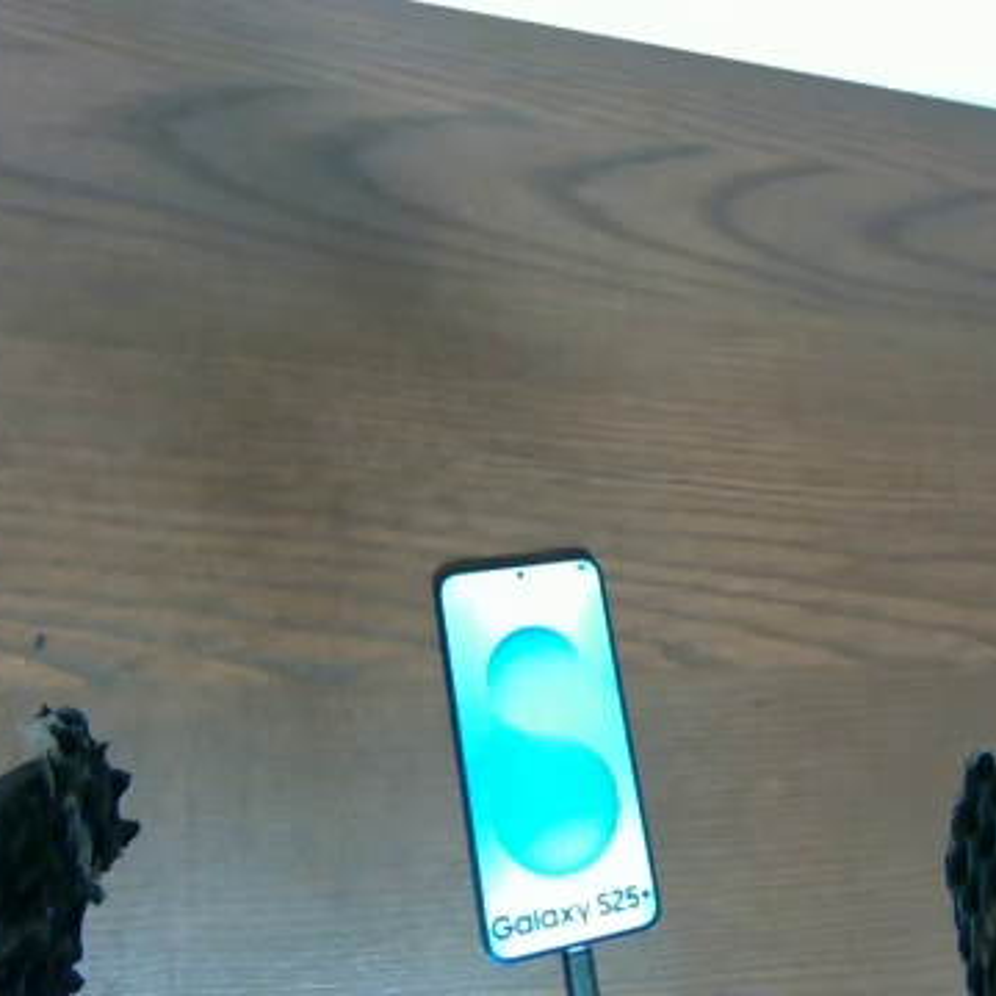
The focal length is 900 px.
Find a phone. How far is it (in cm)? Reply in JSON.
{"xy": [538, 701], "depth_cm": 38.0}
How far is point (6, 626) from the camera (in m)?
0.34
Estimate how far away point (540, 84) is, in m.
0.48
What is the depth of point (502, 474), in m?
0.41
